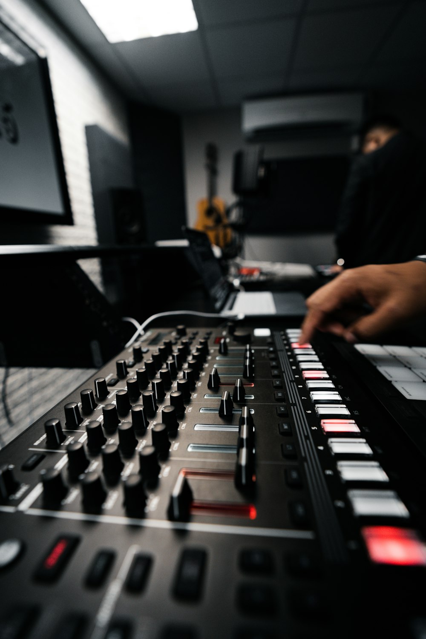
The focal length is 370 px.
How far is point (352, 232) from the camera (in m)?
1.556
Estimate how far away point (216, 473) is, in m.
0.455
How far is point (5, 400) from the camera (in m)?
1.221
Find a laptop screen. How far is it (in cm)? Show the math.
Location: (208, 267)
Edge pixels: (186, 227), (223, 305)
Size in pixels = sqrt((223 - 186)^2 + (305 - 227)^2) = 86 px
True size: about 25.2 cm
Distance = focal length * true size / size in pixels = 370 * 25.2 / 86 = 108.4 cm
